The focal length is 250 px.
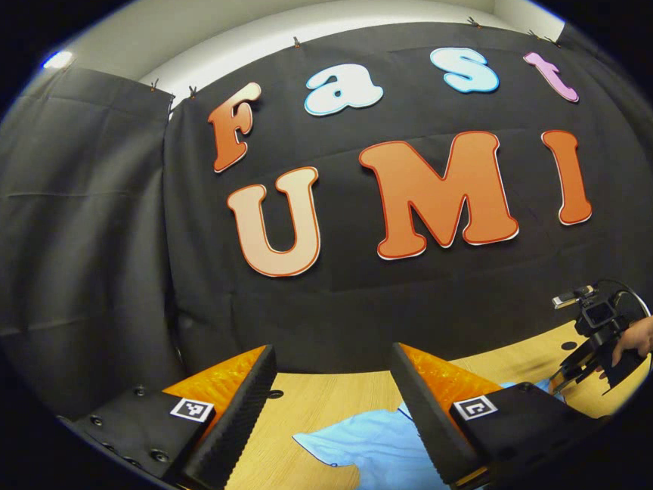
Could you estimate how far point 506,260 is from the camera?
0.486 metres

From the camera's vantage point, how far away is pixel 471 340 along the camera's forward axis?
1.781 feet

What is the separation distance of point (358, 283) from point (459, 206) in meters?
0.332

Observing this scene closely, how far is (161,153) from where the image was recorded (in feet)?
2.605

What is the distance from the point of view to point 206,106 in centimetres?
75.8

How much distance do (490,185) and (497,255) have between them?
19.5 cm

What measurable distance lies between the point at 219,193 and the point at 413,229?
0.609 metres

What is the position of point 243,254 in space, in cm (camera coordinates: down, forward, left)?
(3.2, 69.9, 24.9)

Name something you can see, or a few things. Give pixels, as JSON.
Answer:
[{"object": "shirt", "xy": [378, 454]}]

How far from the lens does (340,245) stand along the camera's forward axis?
1.982 ft

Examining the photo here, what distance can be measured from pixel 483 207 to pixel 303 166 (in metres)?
0.478

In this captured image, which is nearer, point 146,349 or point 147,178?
point 146,349

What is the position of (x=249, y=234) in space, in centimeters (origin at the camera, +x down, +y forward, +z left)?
(-3.6, 68.2, 22.6)

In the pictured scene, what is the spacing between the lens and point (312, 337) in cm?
65.6

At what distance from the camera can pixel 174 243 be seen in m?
0.750

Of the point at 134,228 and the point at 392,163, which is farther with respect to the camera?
the point at 134,228

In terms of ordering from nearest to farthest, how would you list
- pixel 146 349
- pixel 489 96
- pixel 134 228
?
1. pixel 489 96
2. pixel 146 349
3. pixel 134 228

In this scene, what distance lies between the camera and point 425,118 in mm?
501
